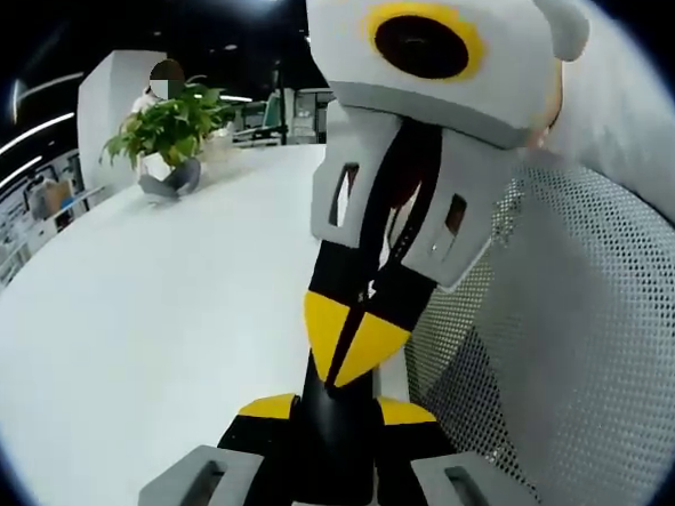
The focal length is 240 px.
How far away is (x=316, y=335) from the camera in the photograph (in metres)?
0.118

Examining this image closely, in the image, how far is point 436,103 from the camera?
0.066 metres

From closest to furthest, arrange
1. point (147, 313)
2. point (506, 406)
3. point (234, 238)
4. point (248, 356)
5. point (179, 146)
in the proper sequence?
point (506, 406) < point (248, 356) < point (147, 313) < point (234, 238) < point (179, 146)

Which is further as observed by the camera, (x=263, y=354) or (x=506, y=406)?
(x=263, y=354)

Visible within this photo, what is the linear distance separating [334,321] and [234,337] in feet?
0.303

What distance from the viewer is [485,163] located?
0.253ft

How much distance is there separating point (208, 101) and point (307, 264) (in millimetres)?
587

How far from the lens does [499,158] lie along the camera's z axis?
0.074 metres

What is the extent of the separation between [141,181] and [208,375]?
496 mm

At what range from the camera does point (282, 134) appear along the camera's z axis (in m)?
1.523

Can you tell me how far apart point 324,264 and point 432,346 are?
0.373 feet

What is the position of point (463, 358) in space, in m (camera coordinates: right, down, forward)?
(0.089, 0.072, 0.141)

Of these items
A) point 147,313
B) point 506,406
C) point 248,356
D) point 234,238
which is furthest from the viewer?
point 234,238

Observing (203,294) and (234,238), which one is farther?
(234,238)

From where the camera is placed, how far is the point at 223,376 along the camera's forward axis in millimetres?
130

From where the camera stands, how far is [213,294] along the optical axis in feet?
0.659

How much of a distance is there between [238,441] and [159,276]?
23.7 centimetres

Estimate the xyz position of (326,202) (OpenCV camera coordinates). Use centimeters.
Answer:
(-0.5, -2.3, 11.0)

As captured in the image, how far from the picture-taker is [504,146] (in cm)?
6.9

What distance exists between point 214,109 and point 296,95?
18.514 ft

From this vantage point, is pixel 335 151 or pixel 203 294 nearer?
pixel 335 151

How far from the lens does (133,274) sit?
22.3 cm

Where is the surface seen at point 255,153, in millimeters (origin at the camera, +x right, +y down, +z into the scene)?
(-409, -507, 1095)
